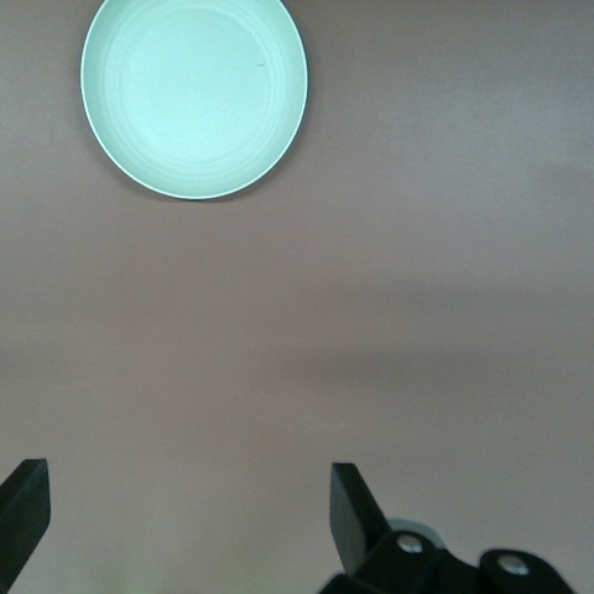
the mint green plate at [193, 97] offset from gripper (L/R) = 2 cm to the left
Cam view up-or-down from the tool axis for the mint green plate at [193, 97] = up
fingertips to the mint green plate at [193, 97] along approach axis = 36 cm
